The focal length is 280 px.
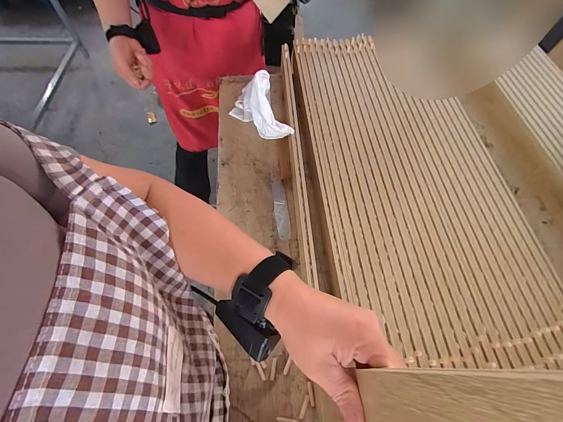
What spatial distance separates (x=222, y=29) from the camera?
0.77m

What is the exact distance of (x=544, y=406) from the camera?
0.08m

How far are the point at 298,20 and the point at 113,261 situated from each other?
219.1cm

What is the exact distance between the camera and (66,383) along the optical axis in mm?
157

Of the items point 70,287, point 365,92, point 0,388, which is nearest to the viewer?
point 0,388

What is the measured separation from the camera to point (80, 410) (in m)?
0.16

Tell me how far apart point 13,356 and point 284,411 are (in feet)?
1.17

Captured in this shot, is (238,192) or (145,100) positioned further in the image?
(145,100)

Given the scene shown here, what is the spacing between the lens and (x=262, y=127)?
0.61 meters

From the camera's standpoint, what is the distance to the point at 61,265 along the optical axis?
0.18 metres

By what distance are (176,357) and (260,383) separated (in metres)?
0.22

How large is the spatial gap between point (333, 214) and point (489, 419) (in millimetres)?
397

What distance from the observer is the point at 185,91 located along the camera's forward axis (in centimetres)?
88.2

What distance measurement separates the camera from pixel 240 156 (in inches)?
24.19

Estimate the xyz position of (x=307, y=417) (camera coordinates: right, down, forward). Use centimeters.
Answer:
(3.7, 29.0, 39.5)

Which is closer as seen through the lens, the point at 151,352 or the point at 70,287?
the point at 70,287

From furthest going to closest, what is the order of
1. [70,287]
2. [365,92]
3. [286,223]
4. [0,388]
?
[365,92]
[286,223]
[70,287]
[0,388]

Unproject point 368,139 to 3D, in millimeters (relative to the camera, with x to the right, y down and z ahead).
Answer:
(179, -146, 575)

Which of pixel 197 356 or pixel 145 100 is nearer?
pixel 197 356

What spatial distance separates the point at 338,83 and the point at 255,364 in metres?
0.59

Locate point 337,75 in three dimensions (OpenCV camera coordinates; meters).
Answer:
(0.131, -0.319, 0.660)

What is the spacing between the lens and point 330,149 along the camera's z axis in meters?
0.56

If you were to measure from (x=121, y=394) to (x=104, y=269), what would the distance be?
0.265 ft
